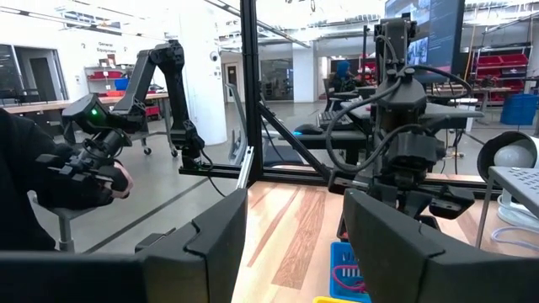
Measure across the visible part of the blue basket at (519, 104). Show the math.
Real size: about 52.9 cm
Edges: (515, 124), (522, 94)
Size in the image = sqrt((522 - 515)^2 + (124 - 94)^2) = 31 px
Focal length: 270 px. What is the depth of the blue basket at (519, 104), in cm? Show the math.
Distance = focal length * real size / size in the image = 270 * 52.9 / 31 = 460.7 cm
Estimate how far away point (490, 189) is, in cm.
42.3
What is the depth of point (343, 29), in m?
4.985
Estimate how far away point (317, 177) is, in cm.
79.8
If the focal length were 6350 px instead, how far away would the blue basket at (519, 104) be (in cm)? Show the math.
Distance = focal length * real size / size in the image = 6350 * 52.9 / 31 = 10836.0 cm
